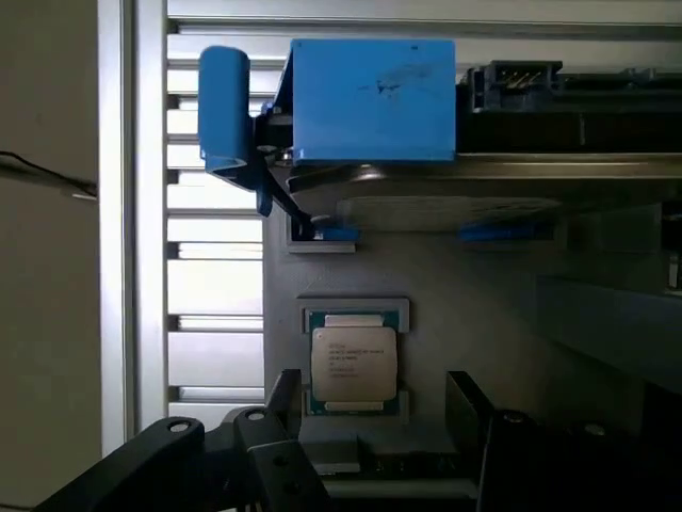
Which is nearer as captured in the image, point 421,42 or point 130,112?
point 421,42

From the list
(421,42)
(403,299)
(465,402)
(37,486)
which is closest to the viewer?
(421,42)

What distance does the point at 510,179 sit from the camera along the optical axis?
0.075 meters

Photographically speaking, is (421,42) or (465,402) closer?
(421,42)

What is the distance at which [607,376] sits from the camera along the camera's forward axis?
217 millimetres

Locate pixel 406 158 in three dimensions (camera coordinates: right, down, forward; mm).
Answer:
(10, -16, 64)

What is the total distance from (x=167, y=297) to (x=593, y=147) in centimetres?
21.1

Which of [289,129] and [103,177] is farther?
[103,177]

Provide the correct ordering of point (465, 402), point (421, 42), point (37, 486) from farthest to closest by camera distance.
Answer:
point (37, 486)
point (465, 402)
point (421, 42)

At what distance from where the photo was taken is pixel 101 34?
219mm

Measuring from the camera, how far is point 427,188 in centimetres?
8.5

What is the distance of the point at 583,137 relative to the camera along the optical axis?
0.070 metres

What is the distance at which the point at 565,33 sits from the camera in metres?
0.223

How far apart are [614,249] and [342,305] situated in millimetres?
141

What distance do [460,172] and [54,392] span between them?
988 millimetres

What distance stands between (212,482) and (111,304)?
6.28 inches

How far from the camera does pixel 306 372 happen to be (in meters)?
0.218

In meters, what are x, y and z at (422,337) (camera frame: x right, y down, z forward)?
(0.043, 0.040, 0.221)

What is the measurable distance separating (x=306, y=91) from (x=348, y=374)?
164mm

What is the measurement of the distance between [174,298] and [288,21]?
160mm

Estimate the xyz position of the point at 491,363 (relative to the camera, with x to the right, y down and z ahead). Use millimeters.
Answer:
(80, 54, 221)

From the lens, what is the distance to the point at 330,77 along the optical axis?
2.54 inches

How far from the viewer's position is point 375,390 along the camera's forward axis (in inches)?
8.12
